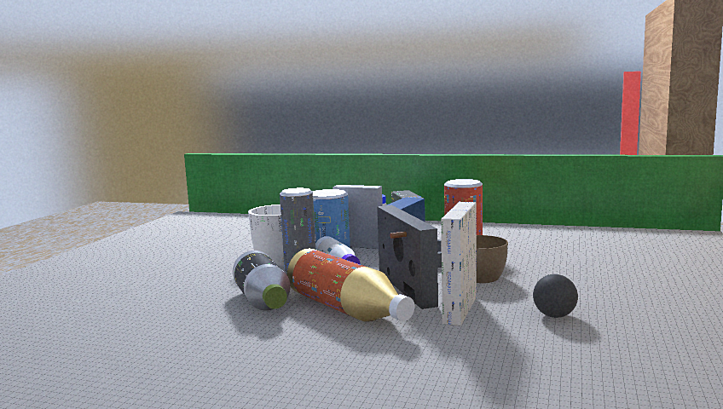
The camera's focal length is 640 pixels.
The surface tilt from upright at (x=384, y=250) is 1 deg.
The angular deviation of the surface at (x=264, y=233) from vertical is 3 deg.
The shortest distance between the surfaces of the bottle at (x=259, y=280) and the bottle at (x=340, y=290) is 0.005 metres.
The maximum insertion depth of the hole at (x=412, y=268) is 0.004 metres.
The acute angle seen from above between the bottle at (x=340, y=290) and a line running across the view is 51 deg.
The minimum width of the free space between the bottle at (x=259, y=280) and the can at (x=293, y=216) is 0.060 metres.
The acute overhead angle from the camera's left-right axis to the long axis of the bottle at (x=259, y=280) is 68 deg.
